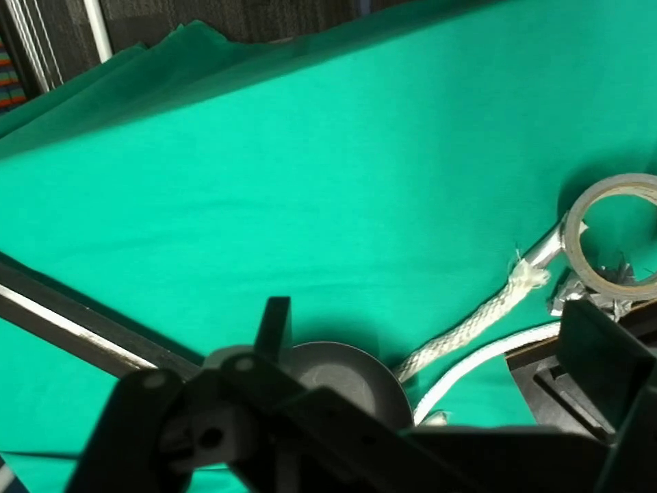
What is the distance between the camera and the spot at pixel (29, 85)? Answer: 1234 mm
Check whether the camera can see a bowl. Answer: Yes
